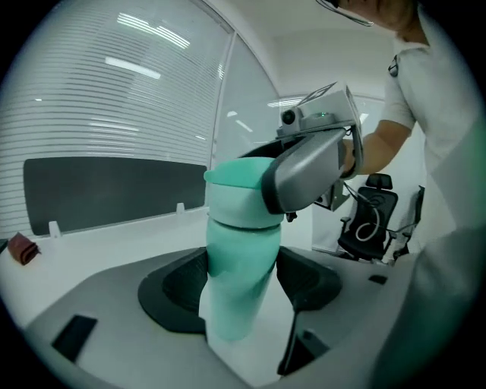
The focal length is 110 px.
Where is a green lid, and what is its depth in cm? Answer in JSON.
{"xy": [241, 172], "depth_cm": 6.3}
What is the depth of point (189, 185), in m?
0.569
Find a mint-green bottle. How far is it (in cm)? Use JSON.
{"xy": [244, 234], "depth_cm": 6.5}
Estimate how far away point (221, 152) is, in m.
0.754
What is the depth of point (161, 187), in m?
0.445
